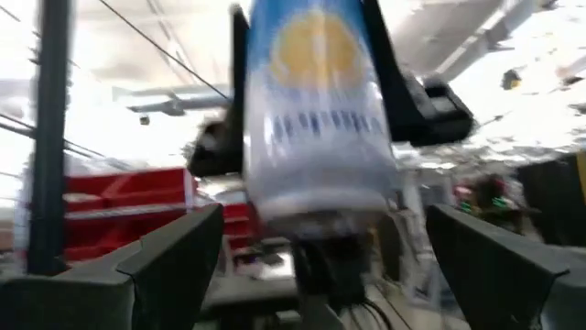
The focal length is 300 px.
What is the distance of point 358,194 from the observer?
4.21 inches

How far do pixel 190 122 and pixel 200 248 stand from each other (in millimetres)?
4149

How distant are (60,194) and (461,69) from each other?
4.374 m

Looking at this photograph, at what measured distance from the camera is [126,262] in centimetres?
6.3

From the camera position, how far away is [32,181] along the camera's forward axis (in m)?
0.401

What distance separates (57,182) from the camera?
423 millimetres

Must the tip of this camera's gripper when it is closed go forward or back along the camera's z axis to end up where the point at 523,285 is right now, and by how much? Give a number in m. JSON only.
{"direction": "back", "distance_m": 0.042}

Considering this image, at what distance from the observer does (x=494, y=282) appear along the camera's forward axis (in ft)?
0.249

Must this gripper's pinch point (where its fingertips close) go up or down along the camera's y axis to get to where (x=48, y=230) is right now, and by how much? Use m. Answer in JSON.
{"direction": "down", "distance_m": 0.070}

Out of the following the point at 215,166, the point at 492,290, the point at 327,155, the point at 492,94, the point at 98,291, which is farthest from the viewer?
the point at 492,94

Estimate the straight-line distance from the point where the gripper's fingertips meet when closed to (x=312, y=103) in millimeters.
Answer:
43

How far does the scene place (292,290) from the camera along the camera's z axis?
0.739m

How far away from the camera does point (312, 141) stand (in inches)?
4.17

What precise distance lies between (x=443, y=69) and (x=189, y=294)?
15.141ft

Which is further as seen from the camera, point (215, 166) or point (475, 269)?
point (215, 166)

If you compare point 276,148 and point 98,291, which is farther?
point 276,148

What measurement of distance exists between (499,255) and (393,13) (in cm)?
354.0

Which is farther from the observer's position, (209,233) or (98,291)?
(209,233)

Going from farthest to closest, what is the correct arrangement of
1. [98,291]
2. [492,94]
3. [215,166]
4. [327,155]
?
[492,94] → [215,166] → [327,155] → [98,291]

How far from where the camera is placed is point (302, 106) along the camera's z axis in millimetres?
111

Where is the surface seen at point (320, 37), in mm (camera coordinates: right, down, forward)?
(10, -52, 120)

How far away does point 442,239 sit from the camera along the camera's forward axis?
9.7 centimetres

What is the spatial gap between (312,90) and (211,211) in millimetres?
57

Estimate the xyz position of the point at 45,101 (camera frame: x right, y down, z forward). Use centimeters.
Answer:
(-35.8, -9.3, 41.6)

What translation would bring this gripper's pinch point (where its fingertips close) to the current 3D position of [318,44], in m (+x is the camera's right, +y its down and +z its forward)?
(-0.002, -0.067, 0.009)

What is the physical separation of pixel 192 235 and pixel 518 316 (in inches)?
3.34

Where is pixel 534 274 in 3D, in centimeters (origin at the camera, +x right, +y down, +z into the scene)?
(5.2, 2.4, 6.4)
